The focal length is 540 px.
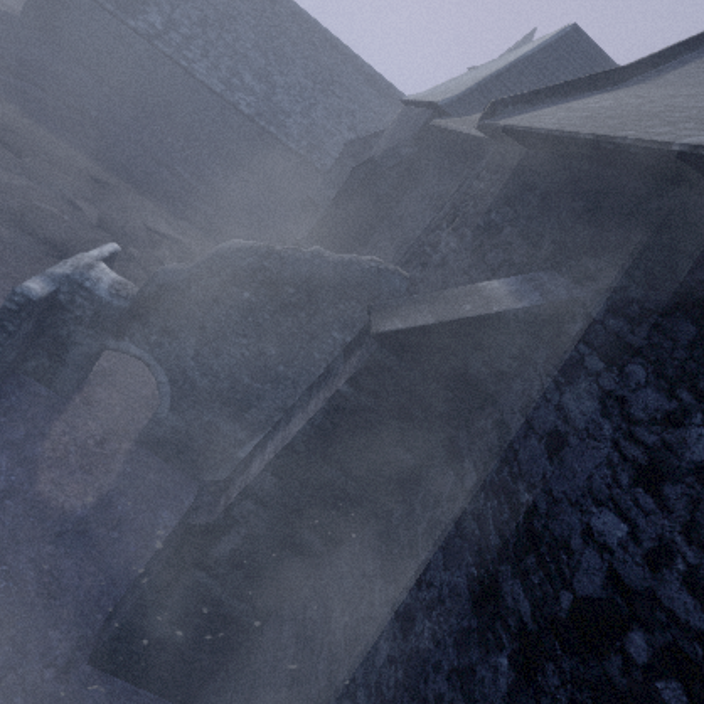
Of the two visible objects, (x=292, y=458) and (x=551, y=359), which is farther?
(x=292, y=458)

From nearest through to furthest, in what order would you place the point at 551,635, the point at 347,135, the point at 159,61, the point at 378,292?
1. the point at 551,635
2. the point at 378,292
3. the point at 159,61
4. the point at 347,135

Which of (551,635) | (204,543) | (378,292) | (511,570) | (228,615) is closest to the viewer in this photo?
(551,635)

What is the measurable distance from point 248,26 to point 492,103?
27.3 m

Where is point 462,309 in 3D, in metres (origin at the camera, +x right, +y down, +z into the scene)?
(0.84, -0.34, 4.20)

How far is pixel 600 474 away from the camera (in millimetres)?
3003

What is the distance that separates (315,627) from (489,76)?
15812 mm

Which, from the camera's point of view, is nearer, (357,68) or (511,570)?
(511,570)

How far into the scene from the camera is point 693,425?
271cm

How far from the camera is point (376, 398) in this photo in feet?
14.3

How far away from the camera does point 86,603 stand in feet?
20.0

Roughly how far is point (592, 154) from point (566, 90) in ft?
12.3

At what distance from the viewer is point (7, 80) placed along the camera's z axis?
17.5 metres

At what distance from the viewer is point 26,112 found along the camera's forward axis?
16.3 metres

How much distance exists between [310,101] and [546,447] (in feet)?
101

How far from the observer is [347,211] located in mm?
15383

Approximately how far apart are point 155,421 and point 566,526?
22.5ft

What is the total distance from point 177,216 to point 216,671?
1525 centimetres

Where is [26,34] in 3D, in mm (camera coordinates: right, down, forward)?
(-14980, -14586, 23540)

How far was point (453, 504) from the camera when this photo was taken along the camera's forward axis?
3.92 metres

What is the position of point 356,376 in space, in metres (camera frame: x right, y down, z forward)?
(0.02, 0.18, 4.26)

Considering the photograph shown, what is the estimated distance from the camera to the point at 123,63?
2676cm

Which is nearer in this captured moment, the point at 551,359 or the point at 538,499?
the point at 538,499
